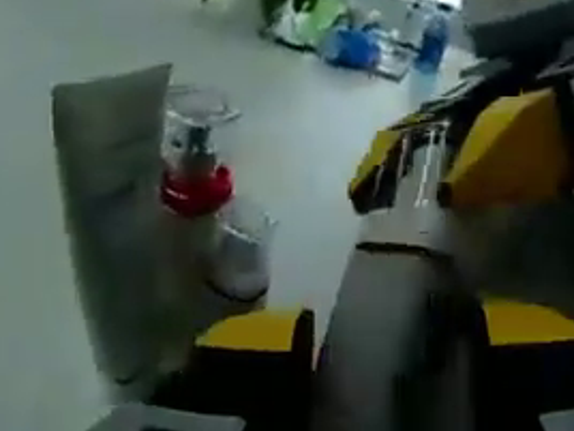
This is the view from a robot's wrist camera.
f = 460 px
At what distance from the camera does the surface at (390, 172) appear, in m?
Maybe 0.140m.
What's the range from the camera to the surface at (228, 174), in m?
Depth: 0.226m.
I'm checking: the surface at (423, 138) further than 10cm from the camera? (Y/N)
Y.
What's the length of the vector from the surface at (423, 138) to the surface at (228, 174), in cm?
Roughly 10.8cm.
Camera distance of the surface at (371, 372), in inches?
Looks like 3.8in.
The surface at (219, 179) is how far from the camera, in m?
Roughly 0.220m from the viewpoint.
